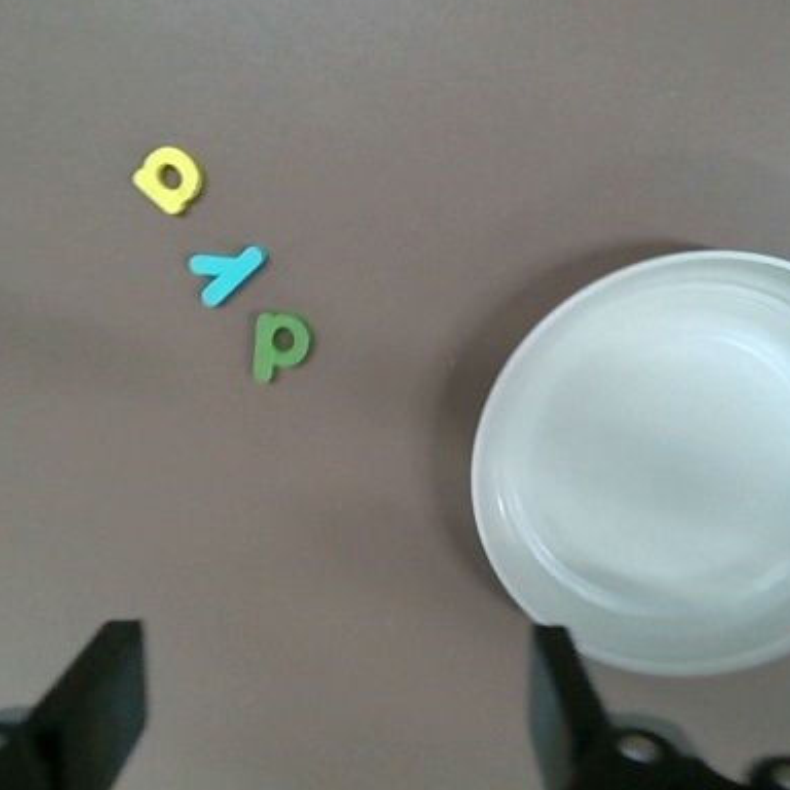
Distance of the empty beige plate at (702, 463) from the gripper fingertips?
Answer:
About 0.257 m straight-line.
